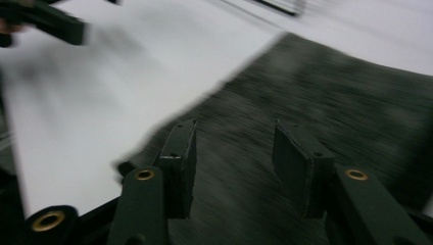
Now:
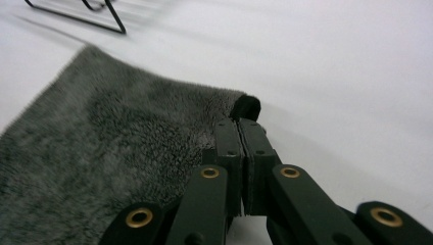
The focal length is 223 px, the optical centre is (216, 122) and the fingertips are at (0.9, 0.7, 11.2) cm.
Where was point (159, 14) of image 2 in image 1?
[329, 4]
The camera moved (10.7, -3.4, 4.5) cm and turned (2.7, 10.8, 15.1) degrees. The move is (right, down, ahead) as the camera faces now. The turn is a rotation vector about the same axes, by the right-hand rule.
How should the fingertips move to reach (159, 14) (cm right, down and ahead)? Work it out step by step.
Match in image 1: (329, 4)
Lens distortion: small
Without the rotation = (329, 4) rotated by (-2.7, -10.8, -15.1) degrees = (249, 6)
Parallax in x = 249 - 159 = 90 px
Pixels from centre = 249 - 216 = 33 px
Depth = (focal length * move right - pixels from centre * move ahead) / parallax = (223 * 10.7 - 33 * 4.5) / 90 = (2386.1 - 148.5) / 90 = 2237.6 / 90 = 24.9 cm
Right of the camera = (x - centre x) * depth / focal length = (159 - 216) * 24.9 / 223 = -6.4 cm
Down from the camera = (y - centre y) * depth / focal length = (14 - 122) * 24.9 / 223 = -12.1 cm
From the fingertips = (right, down, depth) - fingertips = (-6.4, -12.1, 24.9) - (0.9, 0.7, 11.2) = (-7.3, -12.8, 13.7) cm
Would the fingertips close on that exact spot? no
